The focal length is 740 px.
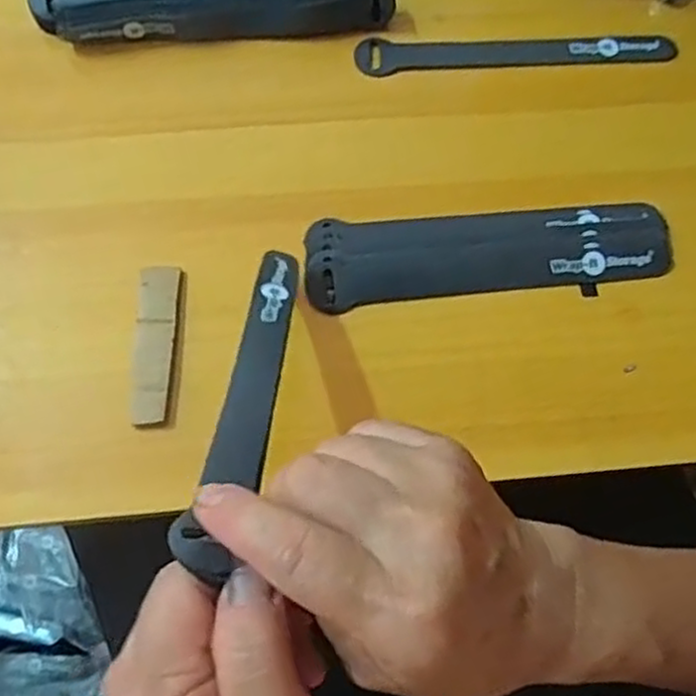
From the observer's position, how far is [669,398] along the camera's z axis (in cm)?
39.5

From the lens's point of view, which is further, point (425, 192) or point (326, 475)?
point (425, 192)

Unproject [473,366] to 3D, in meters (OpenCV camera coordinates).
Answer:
(0.066, 0.010, 0.389)

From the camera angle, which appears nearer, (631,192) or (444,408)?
(444,408)

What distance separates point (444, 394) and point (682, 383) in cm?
13.3

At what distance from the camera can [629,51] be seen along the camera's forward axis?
1.506 feet

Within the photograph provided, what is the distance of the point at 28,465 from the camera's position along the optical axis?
1.189 ft

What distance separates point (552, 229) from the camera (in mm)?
414

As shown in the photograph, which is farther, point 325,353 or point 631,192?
point 631,192

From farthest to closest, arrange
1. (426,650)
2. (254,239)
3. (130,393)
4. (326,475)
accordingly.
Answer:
(254,239)
(130,393)
(326,475)
(426,650)

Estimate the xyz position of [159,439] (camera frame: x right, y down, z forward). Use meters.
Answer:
(-0.093, 0.045, 0.366)

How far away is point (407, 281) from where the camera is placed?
400 mm

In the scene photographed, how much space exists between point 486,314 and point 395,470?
0.606 feet

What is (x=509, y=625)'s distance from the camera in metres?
0.226

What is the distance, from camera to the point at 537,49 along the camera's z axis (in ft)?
1.520

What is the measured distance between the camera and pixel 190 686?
0.695ft

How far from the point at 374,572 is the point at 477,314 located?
0.212 metres

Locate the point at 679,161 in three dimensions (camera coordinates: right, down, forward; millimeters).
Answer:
(195, -110, 436)

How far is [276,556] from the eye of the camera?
20.5 cm

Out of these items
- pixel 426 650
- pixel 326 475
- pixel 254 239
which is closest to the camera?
pixel 426 650

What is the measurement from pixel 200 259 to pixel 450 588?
0.252 meters

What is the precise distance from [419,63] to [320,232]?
0.135 meters
